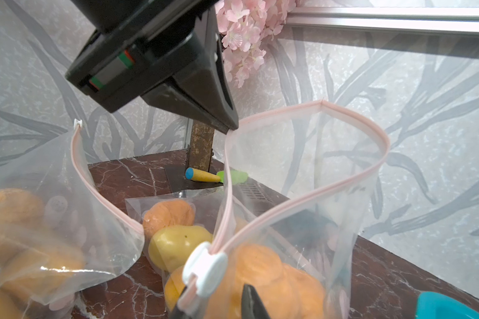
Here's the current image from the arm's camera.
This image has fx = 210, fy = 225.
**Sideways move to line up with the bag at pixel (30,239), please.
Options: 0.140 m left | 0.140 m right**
0.140 m left

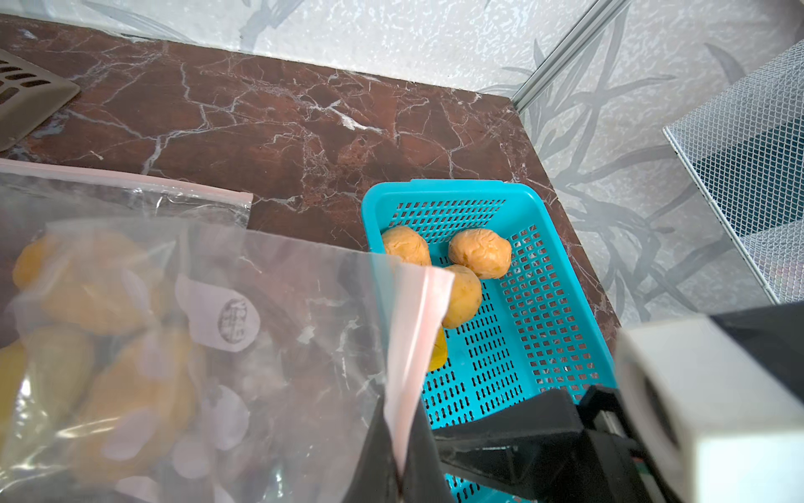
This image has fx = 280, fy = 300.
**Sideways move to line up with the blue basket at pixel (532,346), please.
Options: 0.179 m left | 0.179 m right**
0.179 m right

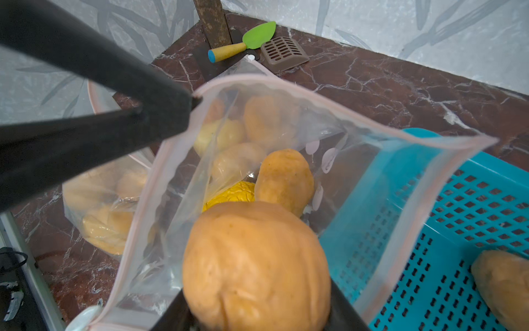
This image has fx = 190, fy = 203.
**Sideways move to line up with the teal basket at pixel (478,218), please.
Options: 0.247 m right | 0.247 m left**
0.247 m right

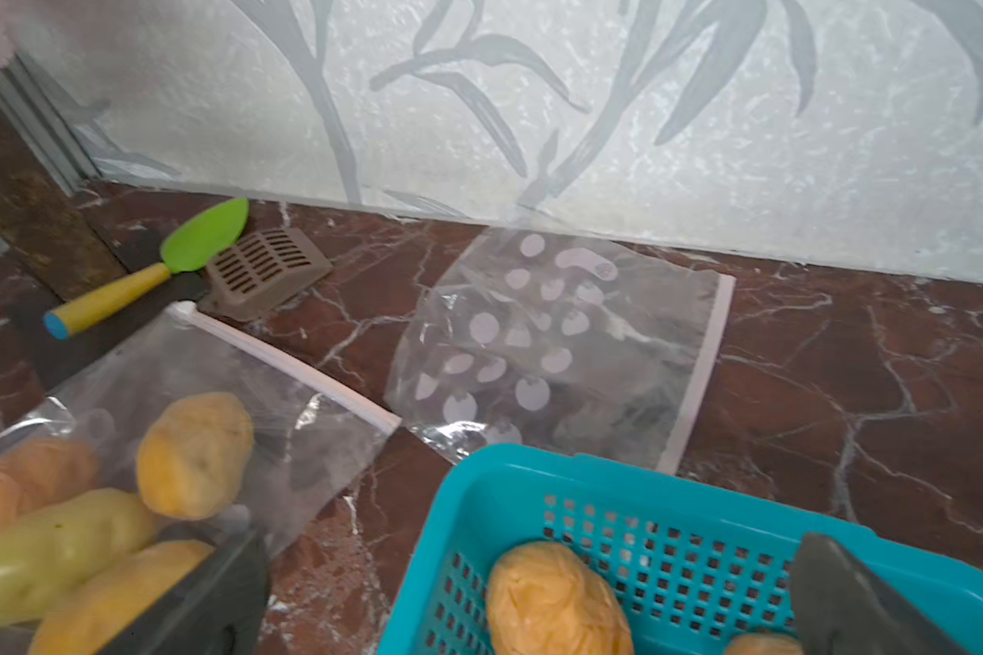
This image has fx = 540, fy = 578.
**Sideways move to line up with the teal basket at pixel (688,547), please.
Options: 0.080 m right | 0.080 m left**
0.080 m right

